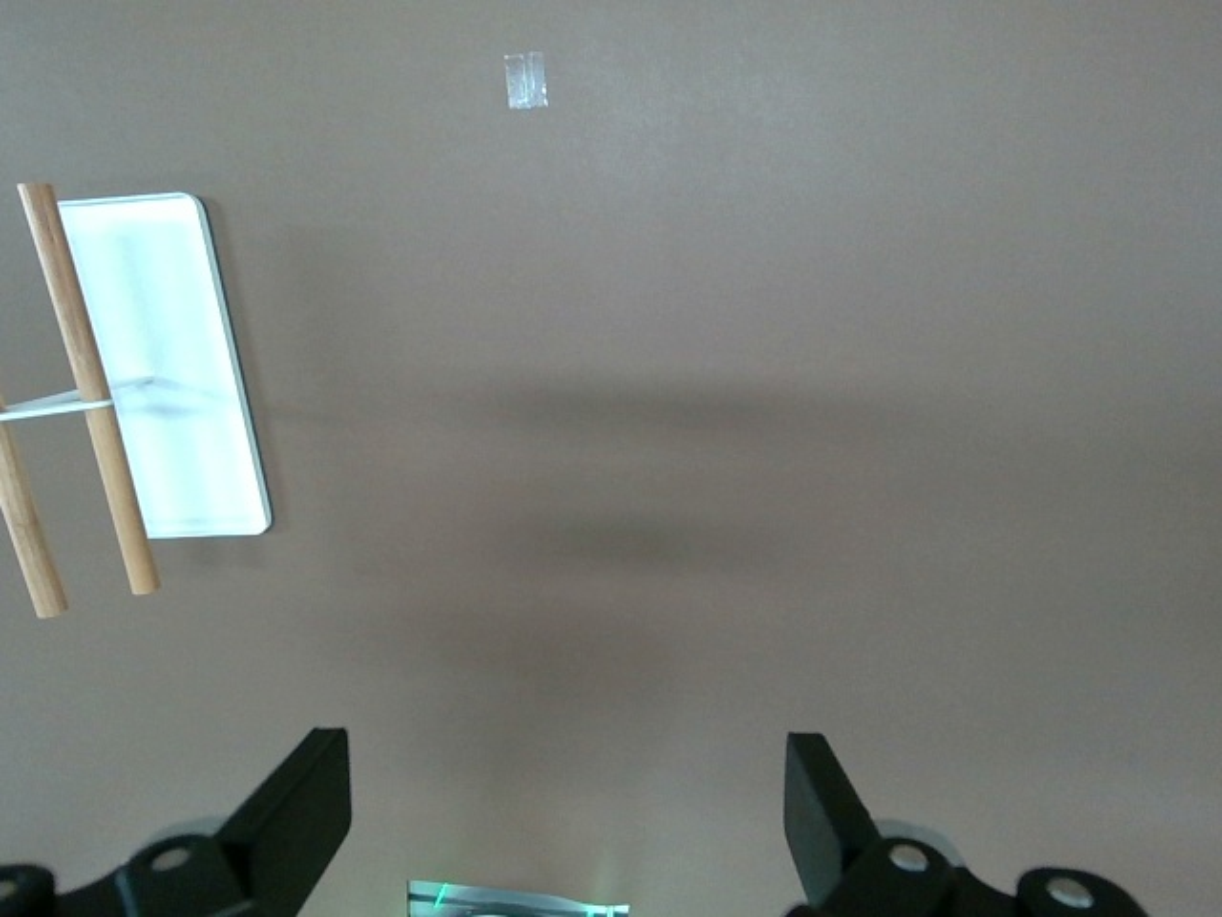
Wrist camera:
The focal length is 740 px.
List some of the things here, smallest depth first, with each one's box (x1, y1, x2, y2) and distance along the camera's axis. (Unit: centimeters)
1. wooden stick rack: [0, 183, 160, 617], 42.7 cm
2. clear tape piece: [504, 52, 548, 111], 44.8 cm
3. white rectangular tray: [59, 193, 271, 539], 50.1 cm

